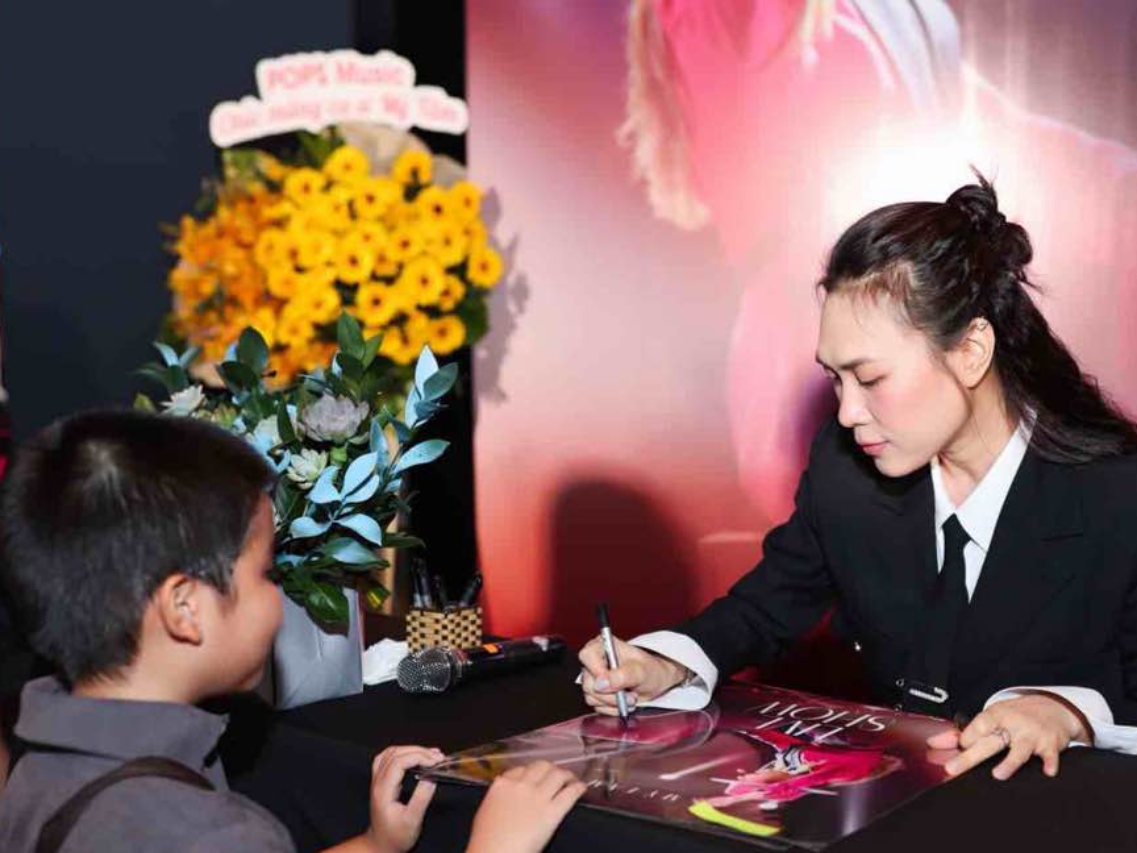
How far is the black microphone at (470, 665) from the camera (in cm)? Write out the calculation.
Edge pixels: (396, 669), (562, 651)
Real size parallel to the image plane: about 21.3 cm
Size in pixels = sqrt((562 - 396)^2 + (669 - 651)^2) = 167 px
Focal length: about 1340 px
Depth = focal length * real size / size in pixels = 1340 * 21.3 / 167 = 170.9 cm
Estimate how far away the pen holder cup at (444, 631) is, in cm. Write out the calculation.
Edge pixels: (404, 630), (483, 628)
Real size parallel to the image plane: about 11.0 cm
Size in pixels = sqrt((483 - 404)^2 + (630 - 628)^2) = 79 px
Depth = focal length * real size / size in pixels = 1340 * 11.0 / 79 = 186.6 cm
